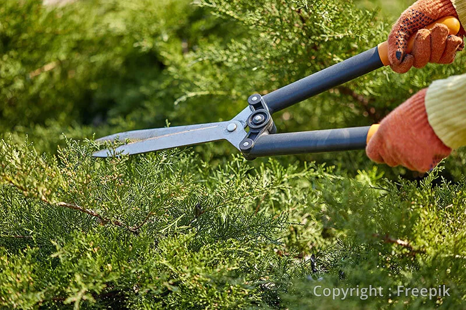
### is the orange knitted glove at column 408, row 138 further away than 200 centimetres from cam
no

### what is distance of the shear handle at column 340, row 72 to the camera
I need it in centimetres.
About 111.1 centimetres.

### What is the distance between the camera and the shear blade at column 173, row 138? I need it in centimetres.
Depth: 115.7 centimetres.

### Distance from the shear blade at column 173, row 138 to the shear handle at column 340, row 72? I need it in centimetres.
I get 29.1 centimetres.

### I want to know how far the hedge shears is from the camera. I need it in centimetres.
About 111.7 centimetres from the camera.

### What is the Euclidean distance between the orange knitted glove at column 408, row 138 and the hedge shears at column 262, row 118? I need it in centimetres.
About 25.6 centimetres, straight-line.

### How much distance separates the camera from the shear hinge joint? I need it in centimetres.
Looks like 111.8 centimetres.

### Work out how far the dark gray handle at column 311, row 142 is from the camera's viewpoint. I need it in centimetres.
It's about 101.9 centimetres away.

